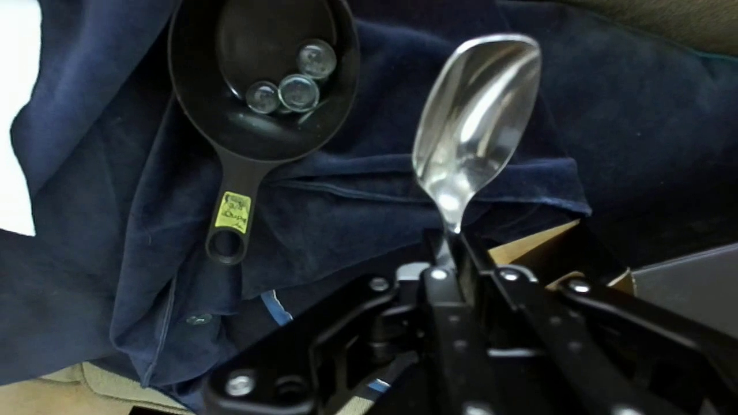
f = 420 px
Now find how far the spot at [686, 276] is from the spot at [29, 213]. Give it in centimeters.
29.6

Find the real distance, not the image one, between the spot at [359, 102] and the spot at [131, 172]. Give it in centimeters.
12.7

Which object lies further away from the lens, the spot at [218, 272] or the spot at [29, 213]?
spot at [218, 272]

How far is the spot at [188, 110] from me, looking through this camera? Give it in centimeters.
18.9

